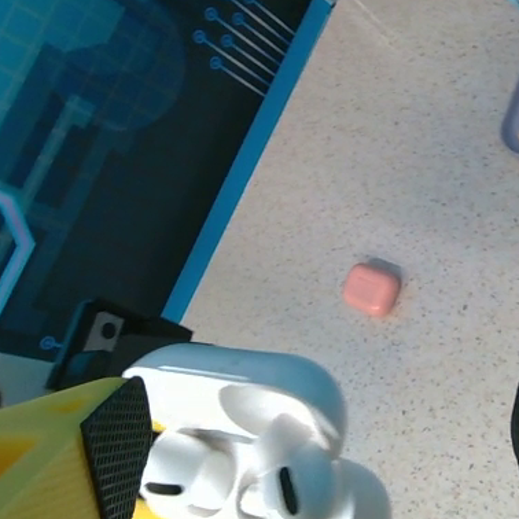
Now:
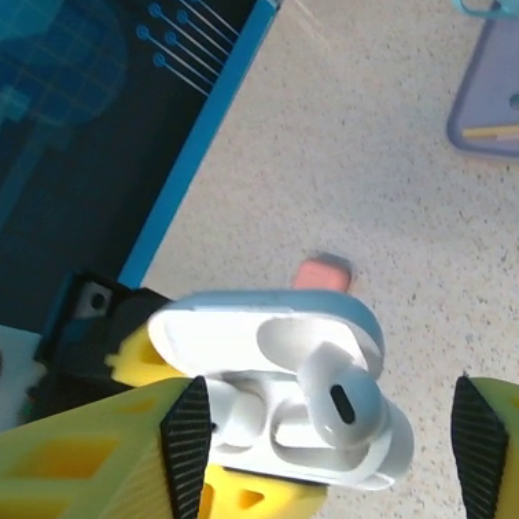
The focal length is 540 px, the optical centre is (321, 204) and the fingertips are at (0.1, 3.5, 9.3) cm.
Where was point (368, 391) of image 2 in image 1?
[319, 477]
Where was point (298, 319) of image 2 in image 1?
[255, 389]
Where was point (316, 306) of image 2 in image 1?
[272, 378]
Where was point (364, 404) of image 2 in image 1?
[312, 491]
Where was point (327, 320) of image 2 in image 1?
[281, 394]
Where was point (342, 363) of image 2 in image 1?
[298, 439]
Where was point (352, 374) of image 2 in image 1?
[306, 453]
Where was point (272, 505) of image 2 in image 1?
out of view
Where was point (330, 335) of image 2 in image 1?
[288, 408]
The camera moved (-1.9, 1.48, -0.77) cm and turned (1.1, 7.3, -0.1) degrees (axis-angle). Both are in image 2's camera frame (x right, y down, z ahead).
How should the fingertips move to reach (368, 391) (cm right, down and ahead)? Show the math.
Same point in image 1: (319, 477)
Lens distortion: small
With the camera's turn undone = (319, 477) rotated by (-1.1, -7.3, 0.1) degrees = (249, 493)
Disparity in x = 249 - 368 = -119 px
Pixels from centre = 249 - 321 = -72 px
Depth = (focal length × move right - pixels from centre × move ahead) / disparity = (540 × (-1.9) - (-72) × (-0.77)) / (-119) = (-1026 - 55.44) / (-119) = -1081.44 / (-119) = 9.1 cm
Right of the camera = (x - centre x) × depth / focal length = (368 - 321) × 9.1 / 540 = 0.8 cm
Down from the camera = (y - centre y) × depth / focal length = (391 - 204) × 9.1 / 540 = 3.2 cm
From the fingertips = (right, down, depth) - fingertips = (0.8, 3.2, 9.1) - (0.1, 3.5, 9.3) = (0.7, -0.3, -0.2) cm
Between the fingers? yes
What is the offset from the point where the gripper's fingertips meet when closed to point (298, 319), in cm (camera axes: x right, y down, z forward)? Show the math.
Same point in image 1: (255, 389)
Lens distortion: small
With the camera's turn undone = (255, 389) rotated by (-1.1, -7.3, 0.1) degrees = (183, 405)
Disparity in x = 183 - 298 = -115 px
Pixels from centre = 183 - 321 = -138 px
Depth = (focal length × move right - pixels from centre × move ahead) / disparity = (540 × (-1.9) - (-138) × (-0.77)) / (-115) = (-1026 - 106.26) / (-115) = -1132.26 / (-115) = 9.8 cm
Right of the camera = (x - centre x) × depth / focal length = (298 - 321) × 9.8 / 540 = -0.4 cm
Down from the camera = (y - centre y) × depth / focal length = (319 - 204) × 9.8 / 540 = 2.1 cm
From the fingertips = (right, down, depth) - fingertips = (-0.4, 2.1, 9.8) - (0.1, 3.5, 9.3) = (-0.5, -1.4, 0.5) cm
Between the fingers? maybe
